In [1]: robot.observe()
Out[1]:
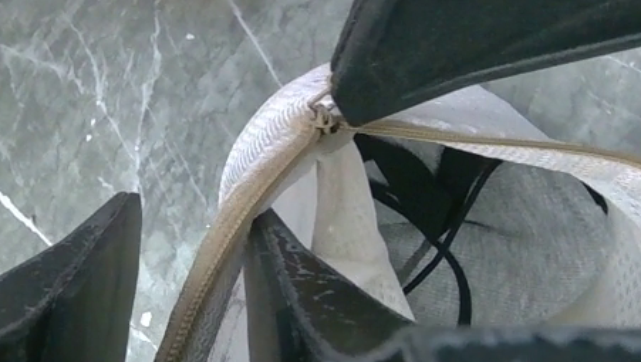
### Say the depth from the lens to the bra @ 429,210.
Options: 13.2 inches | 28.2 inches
13.2 inches

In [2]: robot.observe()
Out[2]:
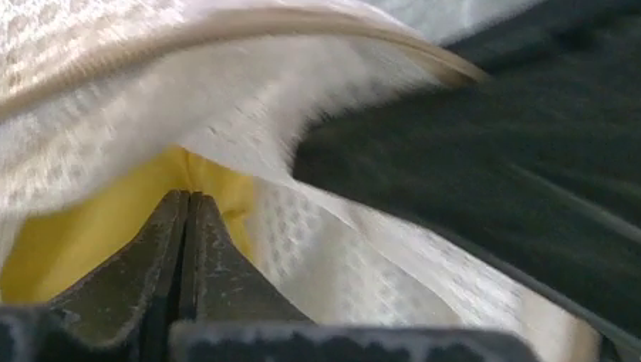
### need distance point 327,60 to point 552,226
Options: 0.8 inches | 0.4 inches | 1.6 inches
1.6 inches

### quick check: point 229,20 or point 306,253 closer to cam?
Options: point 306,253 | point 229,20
point 229,20

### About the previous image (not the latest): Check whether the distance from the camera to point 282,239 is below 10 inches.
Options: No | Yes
Yes

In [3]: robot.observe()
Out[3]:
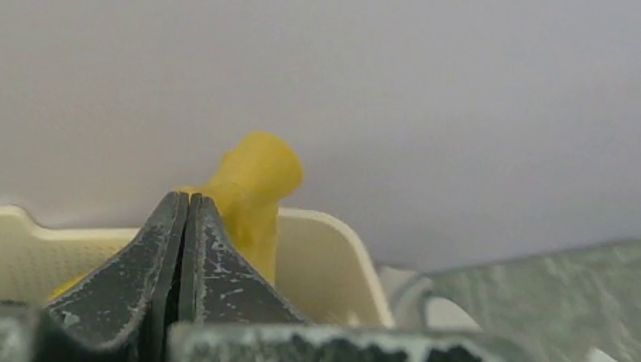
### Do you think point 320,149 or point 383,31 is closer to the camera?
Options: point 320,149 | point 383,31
point 383,31

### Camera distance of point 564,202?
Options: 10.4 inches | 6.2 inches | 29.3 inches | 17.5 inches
29.3 inches

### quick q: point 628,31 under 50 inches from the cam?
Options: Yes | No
Yes

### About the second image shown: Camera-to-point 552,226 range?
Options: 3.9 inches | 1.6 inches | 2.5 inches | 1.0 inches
3.9 inches

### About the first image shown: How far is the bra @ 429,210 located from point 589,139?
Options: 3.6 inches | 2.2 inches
3.6 inches

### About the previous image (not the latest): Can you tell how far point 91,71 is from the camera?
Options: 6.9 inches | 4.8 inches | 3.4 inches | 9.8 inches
3.4 inches

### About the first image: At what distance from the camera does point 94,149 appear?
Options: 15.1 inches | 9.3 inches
15.1 inches

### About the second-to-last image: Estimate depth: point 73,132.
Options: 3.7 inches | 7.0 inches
3.7 inches

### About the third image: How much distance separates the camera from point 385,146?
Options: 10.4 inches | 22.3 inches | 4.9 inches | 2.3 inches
22.3 inches

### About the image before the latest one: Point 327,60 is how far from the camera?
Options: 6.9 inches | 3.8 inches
3.8 inches

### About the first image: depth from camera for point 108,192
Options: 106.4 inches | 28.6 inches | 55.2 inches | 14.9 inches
14.9 inches

